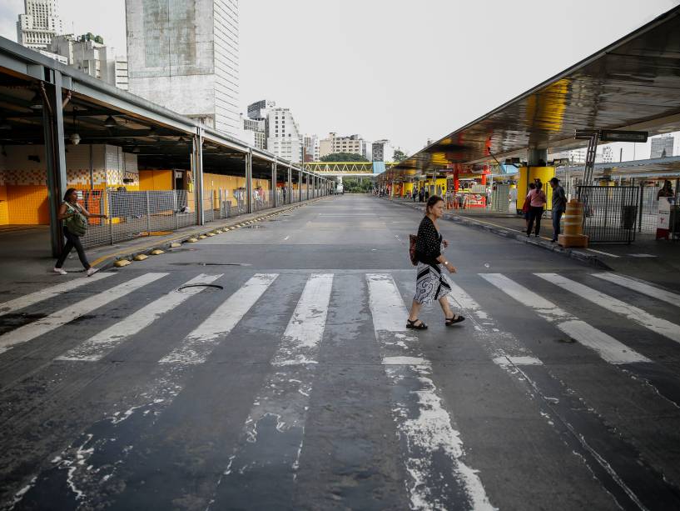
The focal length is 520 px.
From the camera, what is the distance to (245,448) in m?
3.82

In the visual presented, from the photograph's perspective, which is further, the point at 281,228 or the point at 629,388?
the point at 281,228

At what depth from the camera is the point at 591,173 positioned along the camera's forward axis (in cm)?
1599

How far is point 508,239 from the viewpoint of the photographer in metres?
18.9

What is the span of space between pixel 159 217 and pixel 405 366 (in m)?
16.8

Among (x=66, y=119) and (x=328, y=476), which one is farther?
(x=66, y=119)

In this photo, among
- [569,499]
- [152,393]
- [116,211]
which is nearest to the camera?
[569,499]

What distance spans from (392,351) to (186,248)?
11503 mm

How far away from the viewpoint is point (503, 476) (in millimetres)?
3437

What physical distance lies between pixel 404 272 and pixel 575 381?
669 cm

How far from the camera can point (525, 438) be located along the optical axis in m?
3.95

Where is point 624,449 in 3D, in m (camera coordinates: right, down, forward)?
(2.08, 1.42, 3.78)

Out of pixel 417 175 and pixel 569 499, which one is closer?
pixel 569 499

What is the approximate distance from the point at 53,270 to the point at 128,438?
902 cm

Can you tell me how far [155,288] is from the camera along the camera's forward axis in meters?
9.93

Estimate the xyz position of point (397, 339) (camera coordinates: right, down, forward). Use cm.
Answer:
(73, 106, 655)

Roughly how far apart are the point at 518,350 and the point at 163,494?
4334mm

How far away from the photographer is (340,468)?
3.54 meters

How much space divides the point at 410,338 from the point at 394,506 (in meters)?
3.60

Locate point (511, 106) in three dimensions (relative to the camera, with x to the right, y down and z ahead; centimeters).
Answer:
(572, -497, 1726)

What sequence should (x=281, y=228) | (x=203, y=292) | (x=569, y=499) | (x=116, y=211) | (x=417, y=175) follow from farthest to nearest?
(x=417, y=175) → (x=281, y=228) → (x=116, y=211) → (x=203, y=292) → (x=569, y=499)

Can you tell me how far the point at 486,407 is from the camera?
4536 millimetres

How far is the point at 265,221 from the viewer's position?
2960 cm
